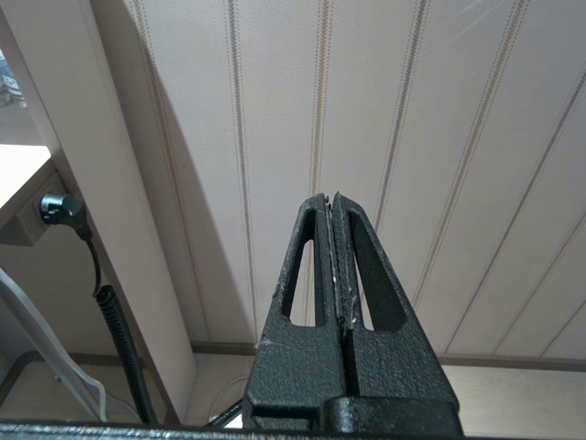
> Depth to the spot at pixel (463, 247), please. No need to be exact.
77 cm
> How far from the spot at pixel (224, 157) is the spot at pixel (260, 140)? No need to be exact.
7 cm
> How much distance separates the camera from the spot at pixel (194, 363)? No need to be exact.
100 cm
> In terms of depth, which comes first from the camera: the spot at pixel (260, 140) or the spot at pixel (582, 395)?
The spot at pixel (260, 140)
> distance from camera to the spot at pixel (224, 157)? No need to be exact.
66 cm
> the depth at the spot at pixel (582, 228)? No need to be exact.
73 cm
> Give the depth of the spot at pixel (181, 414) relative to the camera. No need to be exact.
89 cm
